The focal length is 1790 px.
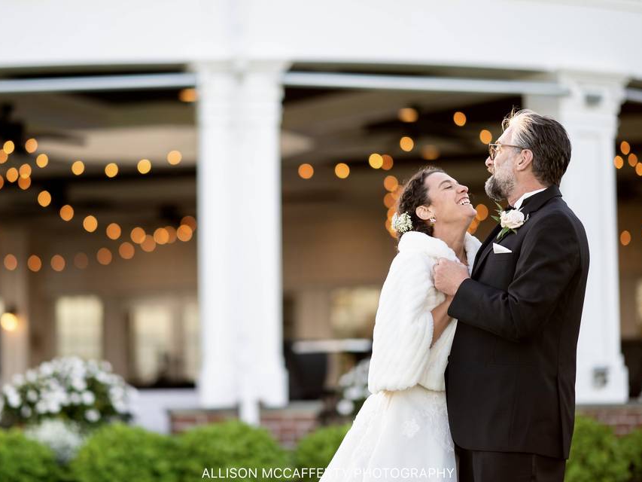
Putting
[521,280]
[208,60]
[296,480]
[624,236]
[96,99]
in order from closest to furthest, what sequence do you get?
[521,280] → [296,480] → [208,60] → [96,99] → [624,236]

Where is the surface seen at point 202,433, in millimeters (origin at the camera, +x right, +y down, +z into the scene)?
(-829, 1340, 12483)

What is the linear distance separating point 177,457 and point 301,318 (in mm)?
19796

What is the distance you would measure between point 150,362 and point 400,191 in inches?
1078

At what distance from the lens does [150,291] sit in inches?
1333

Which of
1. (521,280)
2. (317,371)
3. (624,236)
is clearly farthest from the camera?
(624,236)

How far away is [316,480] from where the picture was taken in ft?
39.2

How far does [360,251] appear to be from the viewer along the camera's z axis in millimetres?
31674

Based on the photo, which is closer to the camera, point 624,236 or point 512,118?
point 512,118

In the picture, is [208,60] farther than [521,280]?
Yes

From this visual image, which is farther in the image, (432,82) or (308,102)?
(308,102)

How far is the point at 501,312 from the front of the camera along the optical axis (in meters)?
5.90

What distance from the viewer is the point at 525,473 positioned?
6.00 metres

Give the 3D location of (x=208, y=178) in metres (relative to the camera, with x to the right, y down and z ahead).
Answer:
(-0.92, -0.51, 14.66)

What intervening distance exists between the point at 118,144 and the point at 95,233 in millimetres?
9817

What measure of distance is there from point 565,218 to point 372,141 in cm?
1756

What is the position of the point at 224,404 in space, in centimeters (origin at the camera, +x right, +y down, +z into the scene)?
(-77, 131, 1432)

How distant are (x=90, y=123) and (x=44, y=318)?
44.3ft

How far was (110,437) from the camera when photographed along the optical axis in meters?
12.8

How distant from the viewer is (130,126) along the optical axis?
72.0 feet

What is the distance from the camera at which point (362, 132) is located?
22.9 metres

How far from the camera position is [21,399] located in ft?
50.5

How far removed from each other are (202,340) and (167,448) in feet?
7.39
